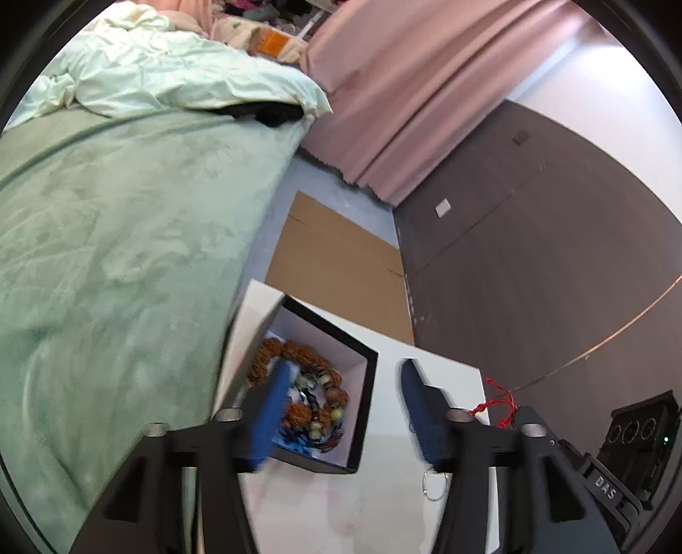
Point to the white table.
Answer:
[341,503]

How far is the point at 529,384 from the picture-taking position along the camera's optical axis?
606 millimetres

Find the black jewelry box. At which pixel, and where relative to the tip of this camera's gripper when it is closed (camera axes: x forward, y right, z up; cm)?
(362, 409), offset (7.0, 1.6, -5.8)

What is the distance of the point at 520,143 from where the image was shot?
90.3 cm

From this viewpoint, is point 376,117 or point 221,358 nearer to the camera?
point 221,358

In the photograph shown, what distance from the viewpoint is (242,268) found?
0.931 ft

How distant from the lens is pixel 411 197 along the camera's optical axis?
1.609 metres

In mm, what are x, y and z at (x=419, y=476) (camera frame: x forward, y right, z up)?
(251, 91, -215)

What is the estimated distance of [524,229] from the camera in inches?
31.75

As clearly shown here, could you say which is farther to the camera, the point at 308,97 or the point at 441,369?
the point at 308,97

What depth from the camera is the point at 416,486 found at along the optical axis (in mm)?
239

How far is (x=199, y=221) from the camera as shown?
0.870 ft

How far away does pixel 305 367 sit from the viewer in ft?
0.771

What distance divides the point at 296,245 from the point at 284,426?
894 millimetres

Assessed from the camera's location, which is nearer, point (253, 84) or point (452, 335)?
point (253, 84)

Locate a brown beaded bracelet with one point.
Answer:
(299, 354)

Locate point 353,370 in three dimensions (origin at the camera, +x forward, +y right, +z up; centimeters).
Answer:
(24.9, 1.0, -7.2)

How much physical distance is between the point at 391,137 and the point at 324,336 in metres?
1.421

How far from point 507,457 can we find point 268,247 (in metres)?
0.949

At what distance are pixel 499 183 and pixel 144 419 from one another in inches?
53.53

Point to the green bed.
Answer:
[107, 256]
